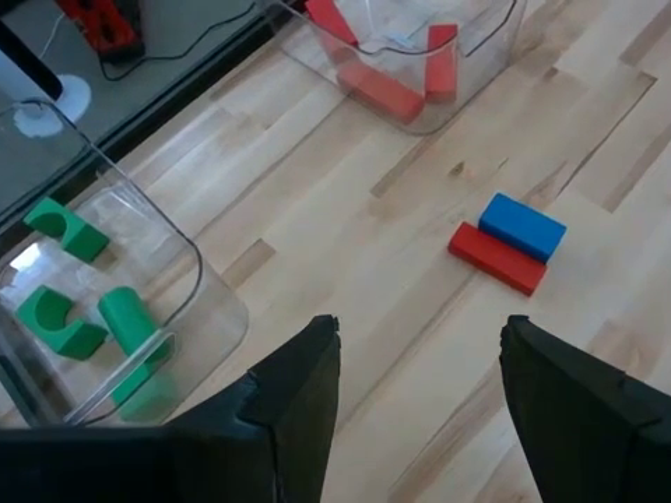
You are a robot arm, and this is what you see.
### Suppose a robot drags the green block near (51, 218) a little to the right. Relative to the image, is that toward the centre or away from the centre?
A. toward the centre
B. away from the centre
A

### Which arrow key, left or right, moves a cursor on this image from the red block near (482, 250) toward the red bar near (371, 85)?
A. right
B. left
B

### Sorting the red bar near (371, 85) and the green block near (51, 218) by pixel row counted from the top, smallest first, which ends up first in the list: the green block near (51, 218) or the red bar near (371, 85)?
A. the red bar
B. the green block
A

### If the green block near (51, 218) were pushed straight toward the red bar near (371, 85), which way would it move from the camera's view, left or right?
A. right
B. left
A

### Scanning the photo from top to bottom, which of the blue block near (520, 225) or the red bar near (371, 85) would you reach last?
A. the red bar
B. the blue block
B

